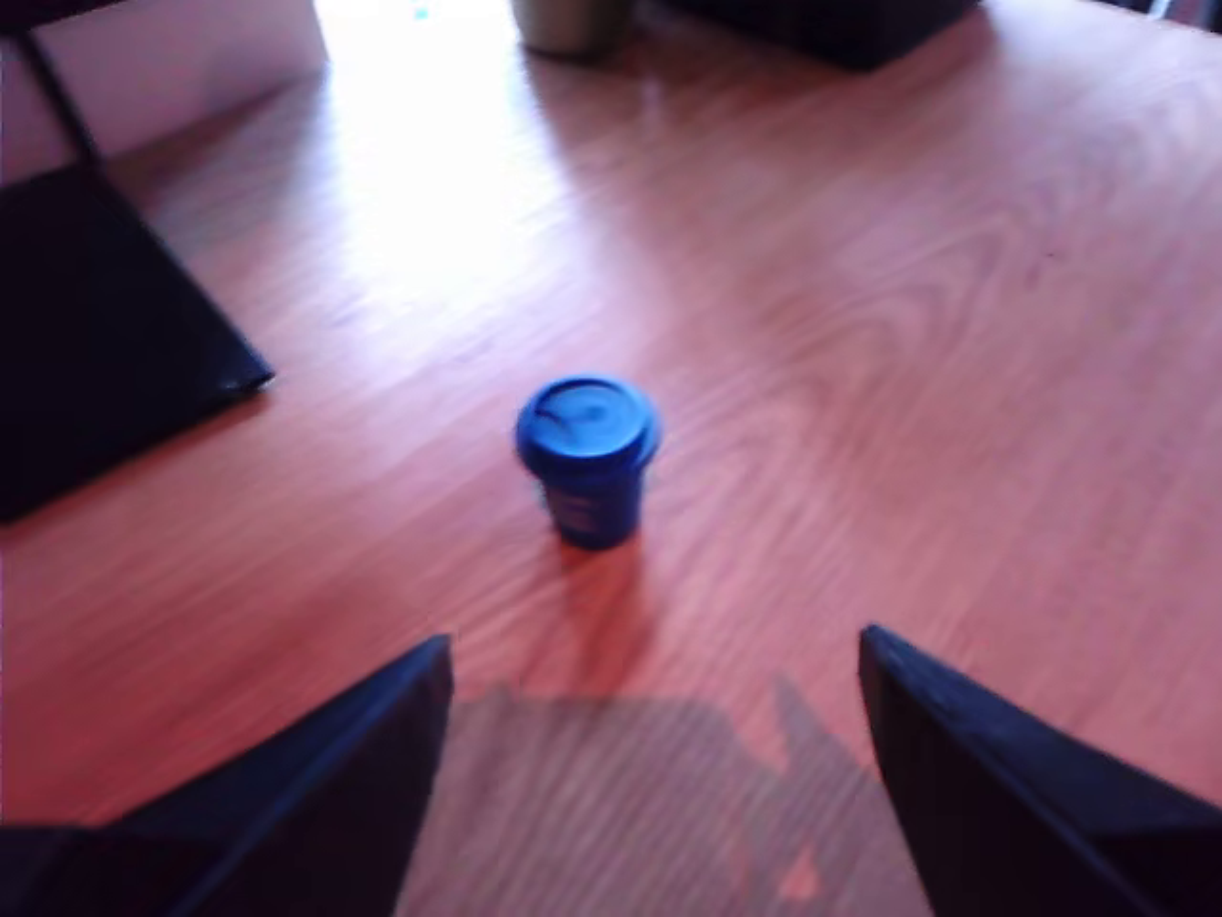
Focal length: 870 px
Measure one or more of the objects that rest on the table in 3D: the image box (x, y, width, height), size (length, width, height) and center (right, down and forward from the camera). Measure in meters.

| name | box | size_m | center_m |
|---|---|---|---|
| blue cup with lid | [516, 374, 145, 176] | [0.034, 0.030, 0.042] | [-0.005, 0.005, 0.227] |

